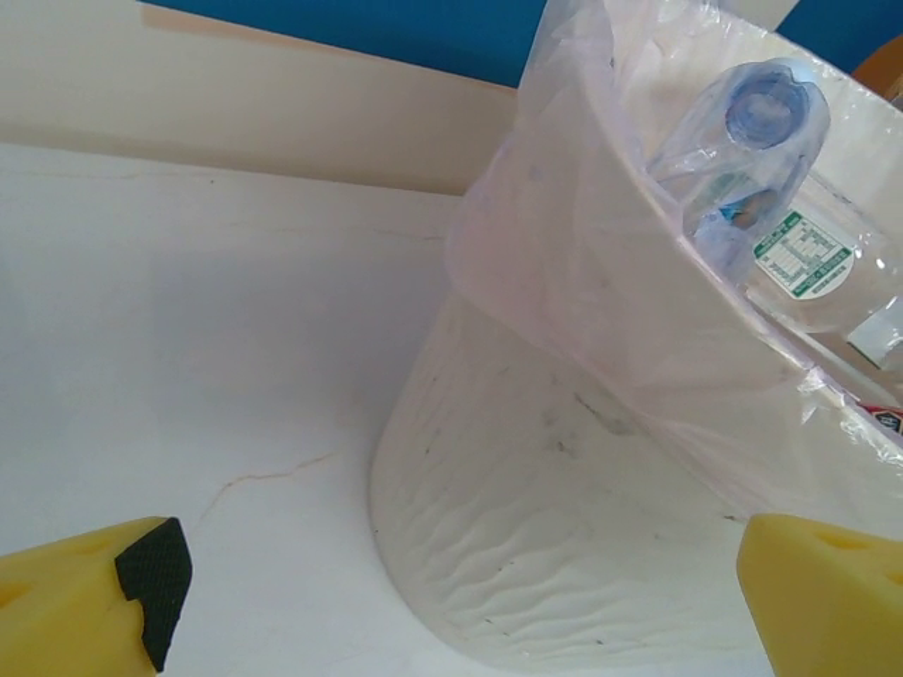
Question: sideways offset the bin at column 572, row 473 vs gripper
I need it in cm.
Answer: right 3.6

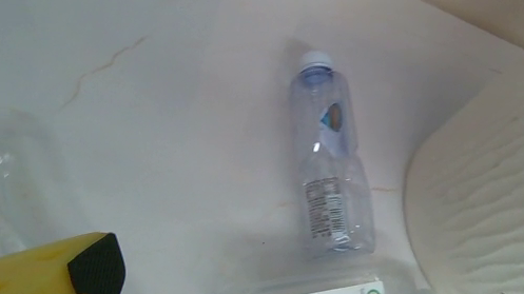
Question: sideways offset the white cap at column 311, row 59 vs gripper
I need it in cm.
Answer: left 1.2

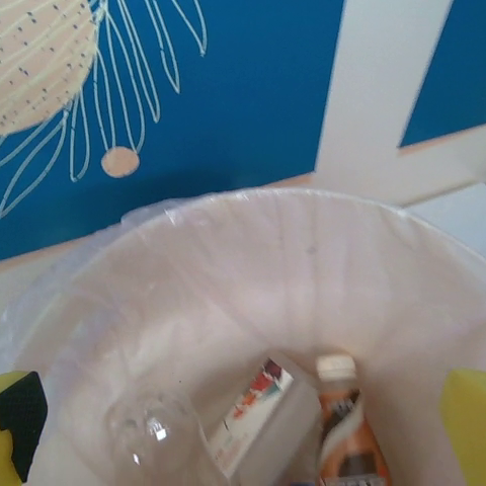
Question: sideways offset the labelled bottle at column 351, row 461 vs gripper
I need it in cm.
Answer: right 8.3

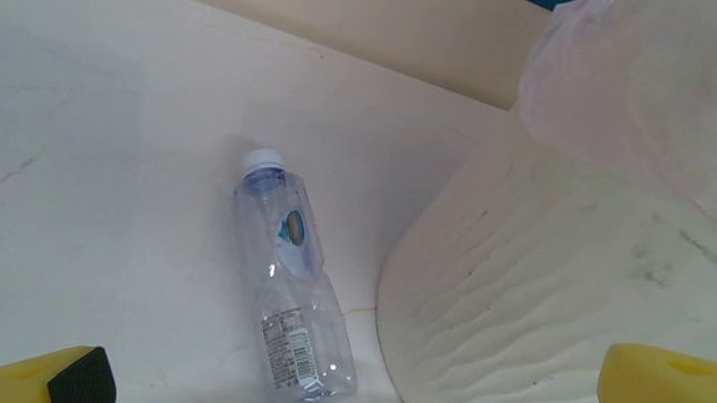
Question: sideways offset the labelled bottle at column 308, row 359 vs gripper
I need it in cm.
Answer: left 2.4

